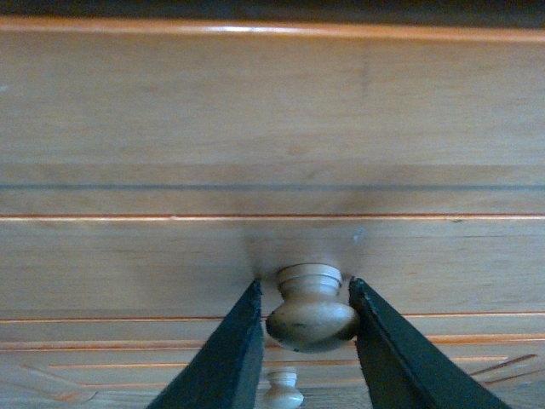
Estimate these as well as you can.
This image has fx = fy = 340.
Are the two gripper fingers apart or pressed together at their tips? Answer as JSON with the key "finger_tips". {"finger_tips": "apart"}
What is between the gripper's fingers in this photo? A rounded knob is between the gripper's fingers.
need width of the round wooden drawer knob at 312,316
Give it in cm. No need to be exact. Write numbers in words. two centimetres
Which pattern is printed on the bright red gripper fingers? The fingers are black, not red.
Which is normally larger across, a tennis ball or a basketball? A basketball
